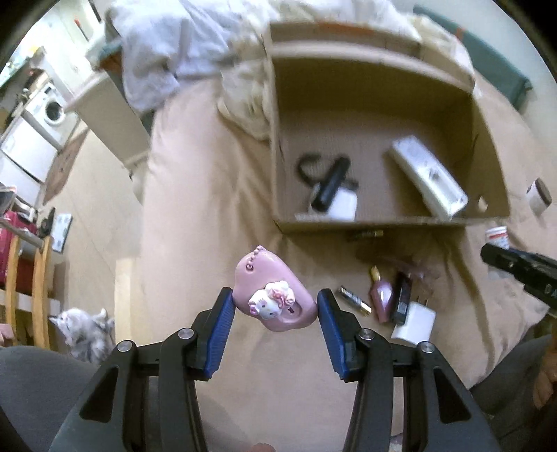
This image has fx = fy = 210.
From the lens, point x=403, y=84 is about 19 cm away.
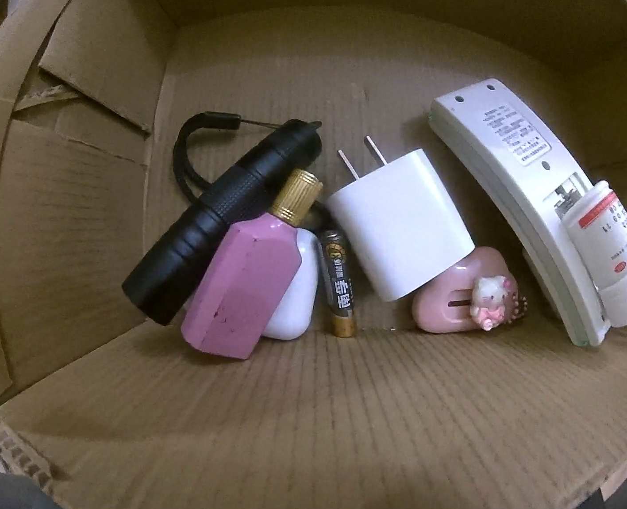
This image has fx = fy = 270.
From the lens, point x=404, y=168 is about 9 cm away.
